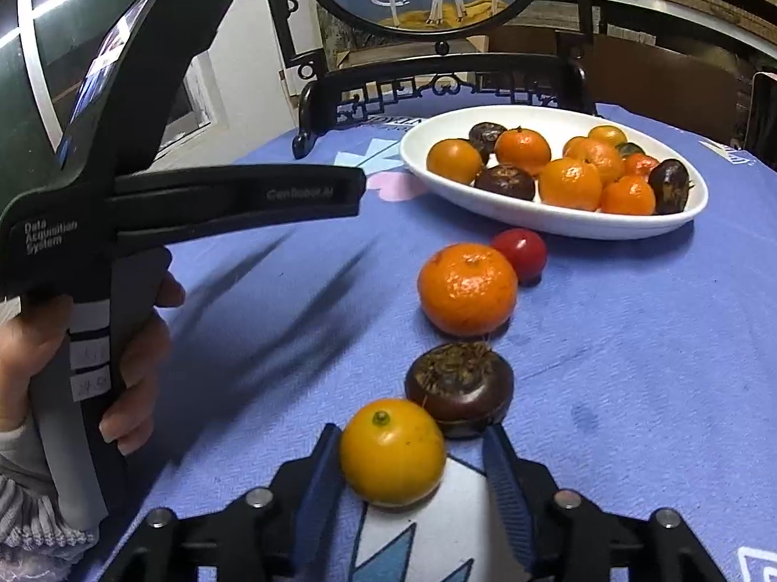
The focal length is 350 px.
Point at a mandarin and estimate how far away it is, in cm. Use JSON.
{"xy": [467, 288], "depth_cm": 14.0}
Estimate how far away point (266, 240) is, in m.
0.25
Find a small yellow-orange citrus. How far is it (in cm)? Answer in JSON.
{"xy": [392, 458], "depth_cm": 10.4}
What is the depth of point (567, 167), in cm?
17.7
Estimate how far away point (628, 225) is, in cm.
15.6
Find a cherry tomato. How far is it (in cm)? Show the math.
Pixel: (520, 252)
Opposite edges: (508, 229), (541, 276)
Size in pixels = √((541 - 508)² + (276 - 229)²) = 57 px
Real size ≈ 2.9 cm
Depth = focal length · real size / size in pixels = 350 · 2.9 / 57 = 17.8 cm
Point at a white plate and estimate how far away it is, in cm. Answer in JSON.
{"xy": [556, 224], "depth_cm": 17.2}
